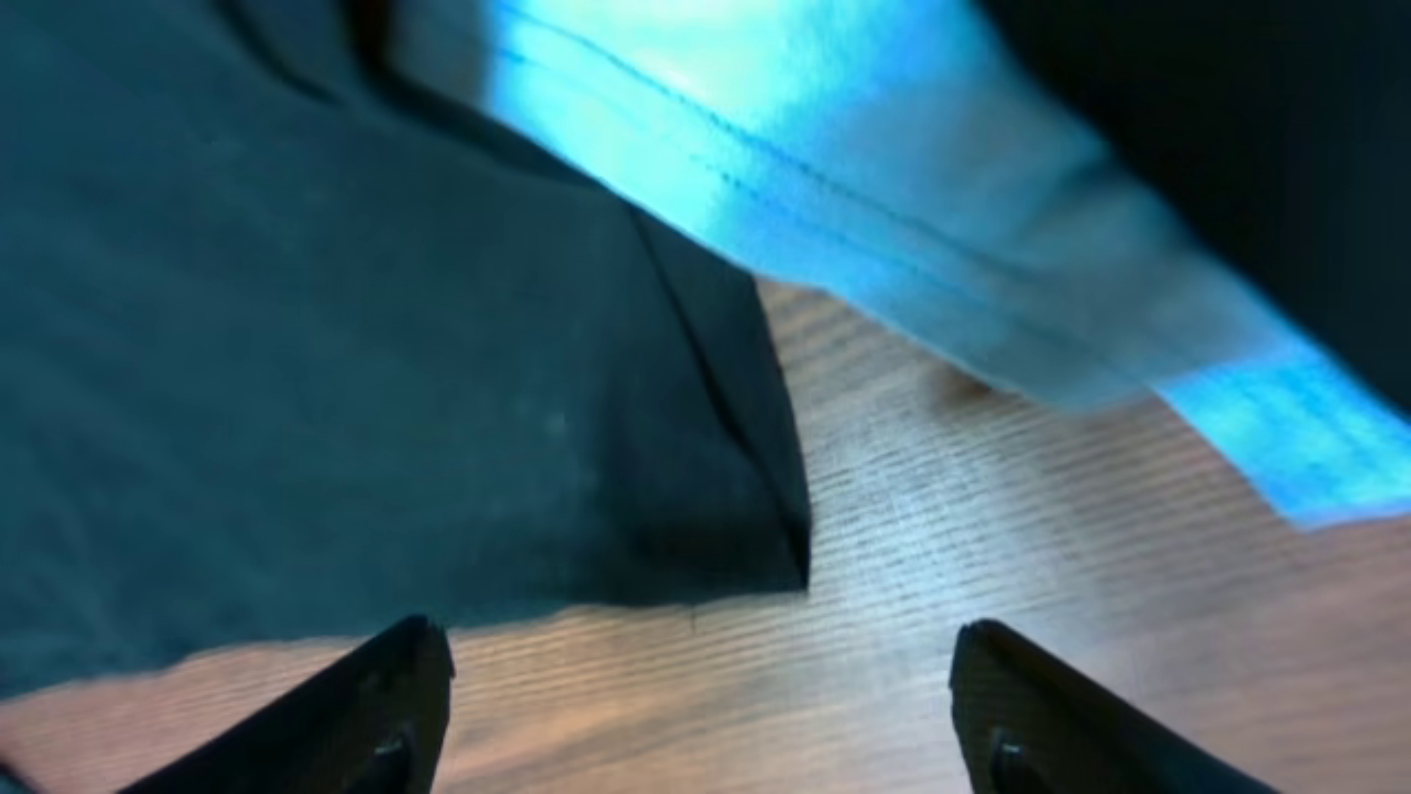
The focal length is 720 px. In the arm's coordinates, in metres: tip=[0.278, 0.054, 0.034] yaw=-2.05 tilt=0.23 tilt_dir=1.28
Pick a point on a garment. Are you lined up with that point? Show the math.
Garment: pixel (393, 384)
Where the gripper would land: (753, 475)
Gap right in the image: about -0.074 m
Gap up in the image: about 0.009 m
Image right, in the arm's axes = (cos(yaw), sin(yaw)) = (cos(-2.05), sin(-2.05)) = (-0.461, -0.887)
Image up, in the arm's axes = (-sin(yaw), cos(yaw)) = (0.887, -0.461)
Move = gap right * image right + gap up * image up = -0.074 * (-0.461, -0.887) + 0.009 * (0.887, -0.461) = (0.042, 0.061) m
Target = tip + move = (0.278, 0.054) + (0.042, 0.061) = (0.320, 0.115) m
Distance to move = sqrt(0.042^2 + 0.061^2) = 0.074 m
Lined up (within 0.02 m)? 0.074 >= 0.02, so no
